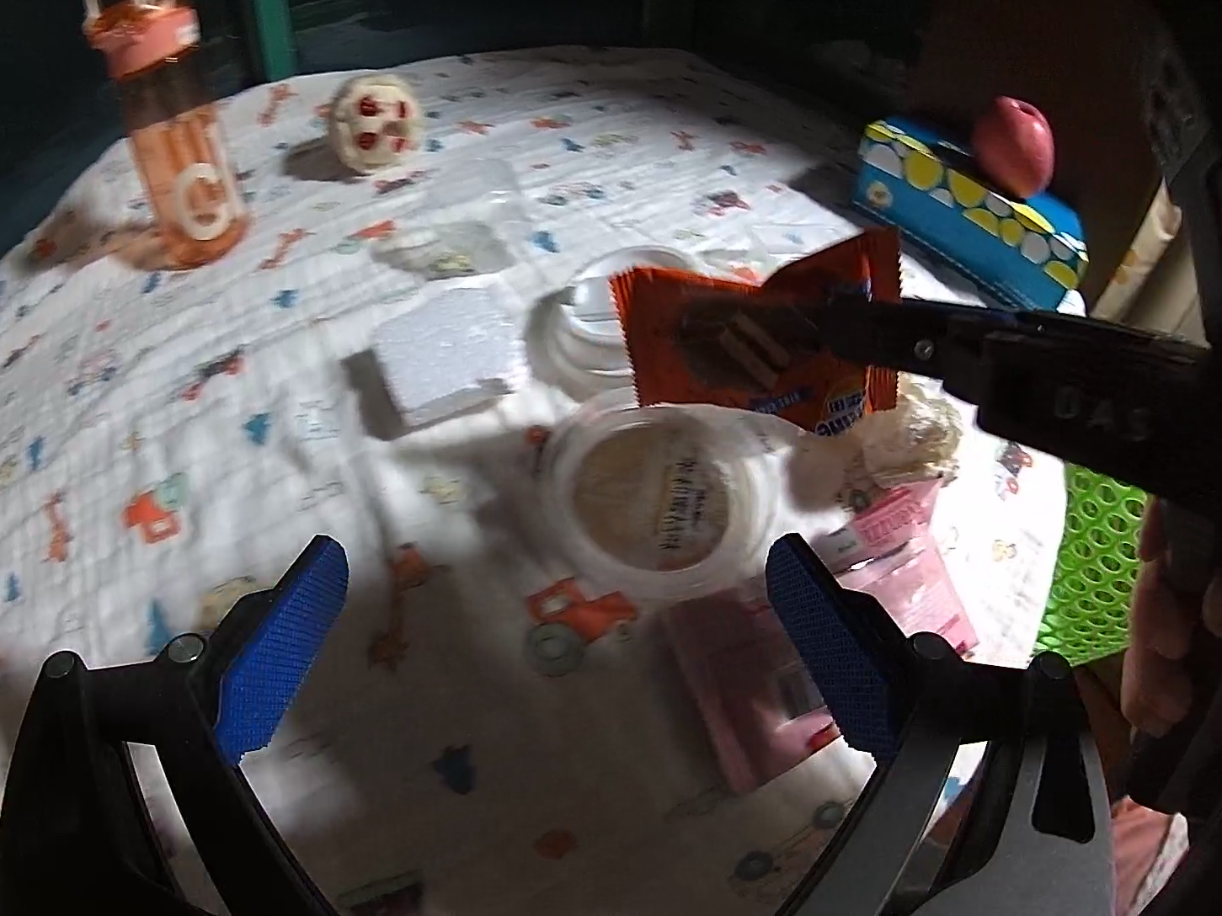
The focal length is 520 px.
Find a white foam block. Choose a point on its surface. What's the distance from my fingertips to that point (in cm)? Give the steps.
Where the fingertips would meet: at (551, 529), depth ≈ 13.1 cm
White foam block: at (445, 360), depth ≈ 22.8 cm
Forward = object depth − fingertip depth = 22.8 − 13.1 = 9.7 cm
Right of the fingertips ≈ -4.8 cm
Down from the fingertips ≈ -5.0 cm
Straight-line distance = √(forward² + right² + down²) = √(9.7² + (-4.8)² + (-5.0)²) = 11.9 cm
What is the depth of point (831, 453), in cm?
22.9
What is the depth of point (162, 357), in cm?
25.8
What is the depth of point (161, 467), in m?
0.209
